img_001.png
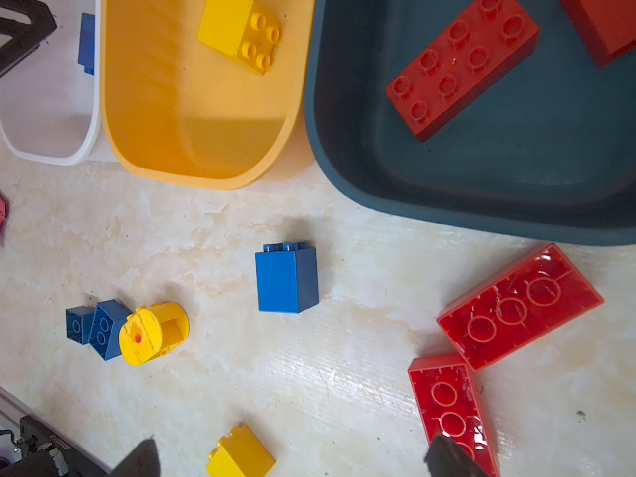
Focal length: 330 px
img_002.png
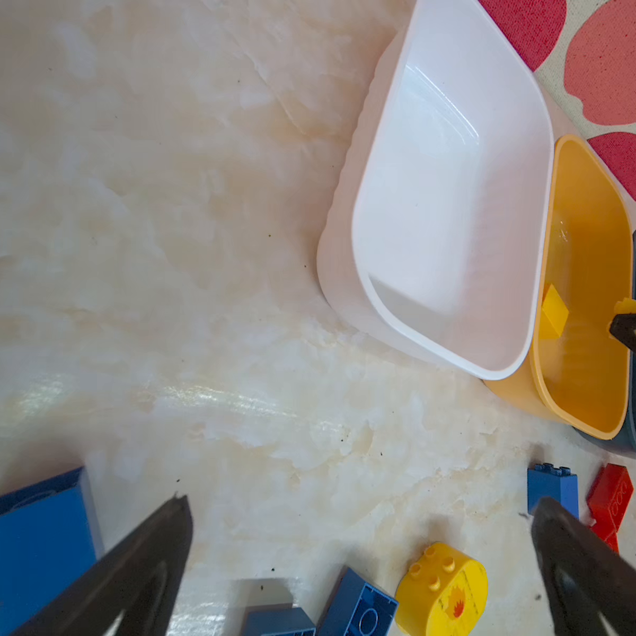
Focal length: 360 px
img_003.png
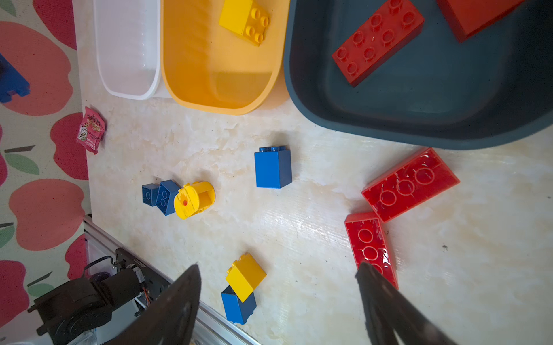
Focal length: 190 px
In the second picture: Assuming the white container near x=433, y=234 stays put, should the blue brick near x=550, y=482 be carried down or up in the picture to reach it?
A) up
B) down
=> A)
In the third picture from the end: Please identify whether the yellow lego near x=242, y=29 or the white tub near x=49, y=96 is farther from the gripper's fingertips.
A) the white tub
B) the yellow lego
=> A)
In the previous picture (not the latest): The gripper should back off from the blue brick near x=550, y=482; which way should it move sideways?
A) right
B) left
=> B)
